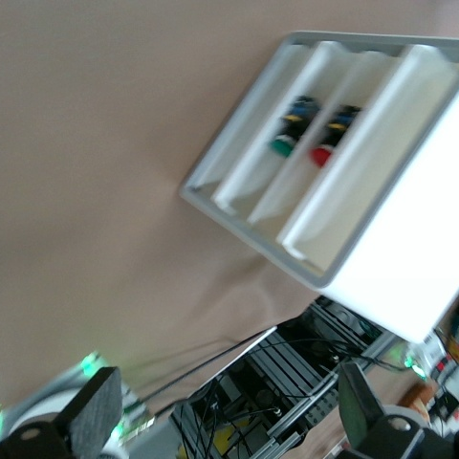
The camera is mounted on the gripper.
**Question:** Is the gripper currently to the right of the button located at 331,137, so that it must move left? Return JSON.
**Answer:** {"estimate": false}

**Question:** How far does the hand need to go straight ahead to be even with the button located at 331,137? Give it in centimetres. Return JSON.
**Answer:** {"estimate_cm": 28.2}

